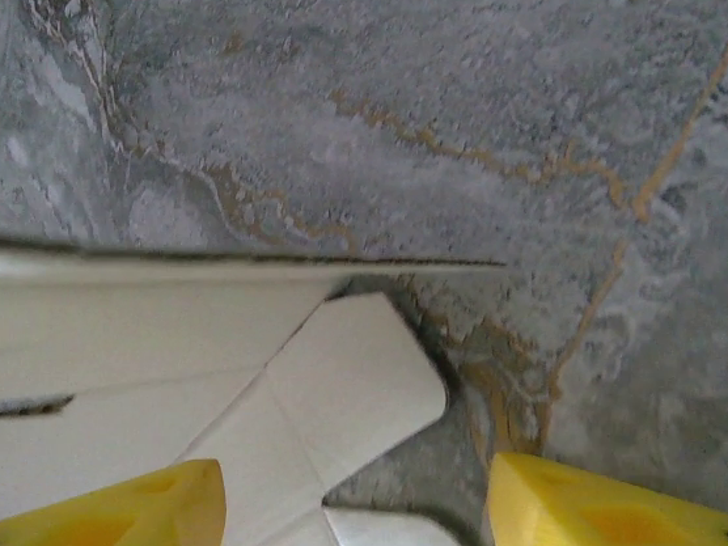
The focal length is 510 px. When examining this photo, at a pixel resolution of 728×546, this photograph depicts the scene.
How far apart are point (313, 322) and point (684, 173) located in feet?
0.276

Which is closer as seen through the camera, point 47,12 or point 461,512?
point 461,512

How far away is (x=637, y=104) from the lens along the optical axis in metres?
0.082

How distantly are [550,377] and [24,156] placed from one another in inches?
11.37

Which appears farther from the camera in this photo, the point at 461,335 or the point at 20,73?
the point at 20,73

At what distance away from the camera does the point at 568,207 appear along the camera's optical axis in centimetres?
8.9

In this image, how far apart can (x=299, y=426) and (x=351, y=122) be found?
79 mm

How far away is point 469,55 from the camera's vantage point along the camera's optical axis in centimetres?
10.0

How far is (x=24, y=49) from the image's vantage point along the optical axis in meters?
0.261

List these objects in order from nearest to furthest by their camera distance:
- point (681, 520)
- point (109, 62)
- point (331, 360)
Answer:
point (681, 520), point (331, 360), point (109, 62)

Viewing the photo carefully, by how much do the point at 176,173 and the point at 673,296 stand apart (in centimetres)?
14.8

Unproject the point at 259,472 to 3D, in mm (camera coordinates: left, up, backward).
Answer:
(31, -59, -148)

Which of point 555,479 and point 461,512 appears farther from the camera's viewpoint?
point 461,512

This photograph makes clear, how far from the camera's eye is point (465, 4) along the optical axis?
101 millimetres

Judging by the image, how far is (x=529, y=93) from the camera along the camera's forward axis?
0.093 meters

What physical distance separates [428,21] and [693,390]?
8.3 cm

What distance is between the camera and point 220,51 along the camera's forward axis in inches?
5.97

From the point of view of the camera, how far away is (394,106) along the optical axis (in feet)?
0.368

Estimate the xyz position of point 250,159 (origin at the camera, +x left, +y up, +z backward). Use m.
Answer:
(0.032, 0.032, -0.145)

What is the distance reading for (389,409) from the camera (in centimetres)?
11.5

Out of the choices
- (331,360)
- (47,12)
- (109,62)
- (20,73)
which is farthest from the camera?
(20,73)

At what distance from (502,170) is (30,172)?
262 millimetres

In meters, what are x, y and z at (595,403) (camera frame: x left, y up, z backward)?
(-0.040, -0.022, -0.088)
